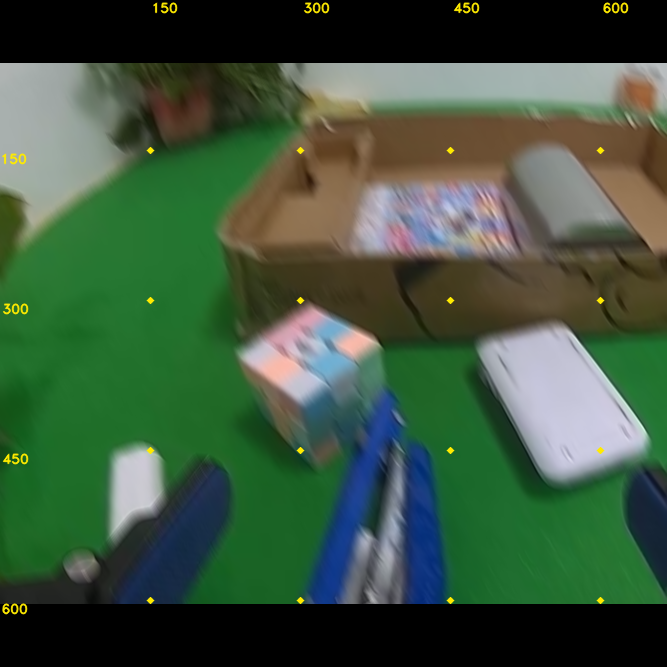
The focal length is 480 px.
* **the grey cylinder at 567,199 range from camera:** 0.30 m
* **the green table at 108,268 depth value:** 0.53 m
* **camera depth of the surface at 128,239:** 0.58 m
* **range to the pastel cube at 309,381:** 0.25 m
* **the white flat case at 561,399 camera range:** 0.25 m
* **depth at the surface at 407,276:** 0.30 m
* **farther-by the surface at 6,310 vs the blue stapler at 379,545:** 0.31 m
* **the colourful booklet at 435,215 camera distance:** 0.40 m
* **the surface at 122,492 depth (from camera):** 0.25 m
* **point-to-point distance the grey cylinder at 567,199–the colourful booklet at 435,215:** 0.13 m
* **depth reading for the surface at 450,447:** 0.27 m
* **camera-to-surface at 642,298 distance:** 0.28 m
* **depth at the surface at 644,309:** 0.28 m
